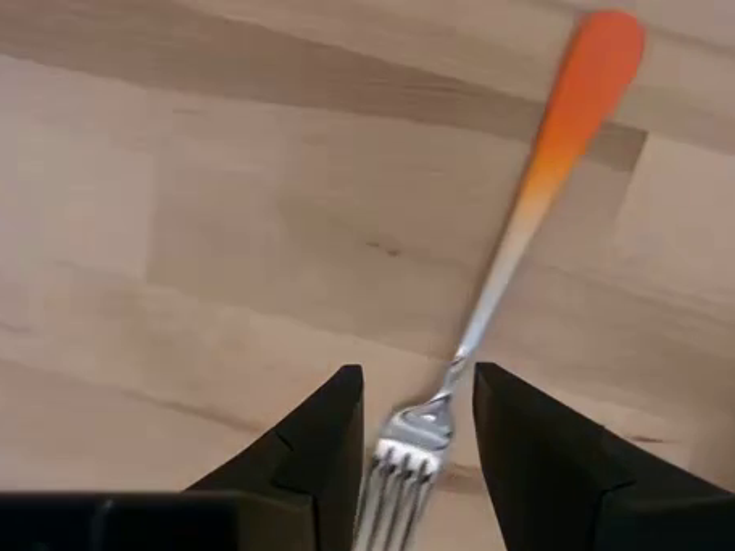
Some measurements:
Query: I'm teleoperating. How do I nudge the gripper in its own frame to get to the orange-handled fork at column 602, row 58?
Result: right: 5.8 centimeters, up: 6.6 centimeters, forward: 7.5 centimeters
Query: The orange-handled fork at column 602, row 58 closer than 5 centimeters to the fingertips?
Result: no
